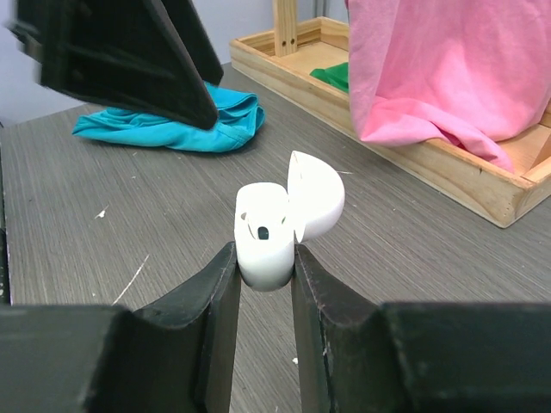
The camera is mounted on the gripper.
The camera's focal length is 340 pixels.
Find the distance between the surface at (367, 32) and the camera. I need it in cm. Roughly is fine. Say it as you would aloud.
Twenty-nine centimetres.
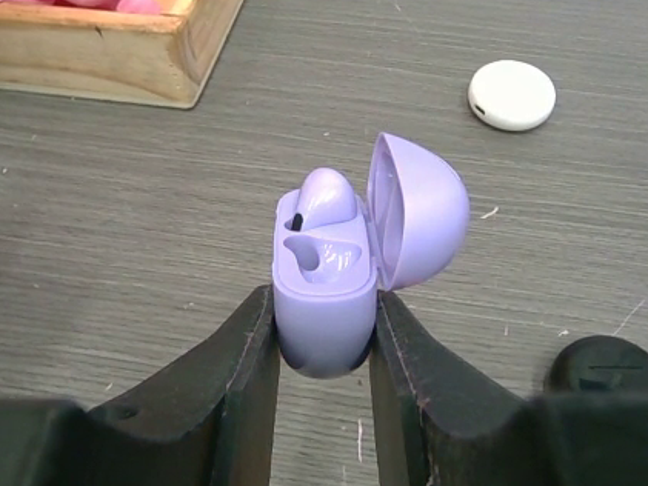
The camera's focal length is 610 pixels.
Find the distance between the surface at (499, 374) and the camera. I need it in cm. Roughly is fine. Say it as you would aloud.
Twenty-six centimetres.
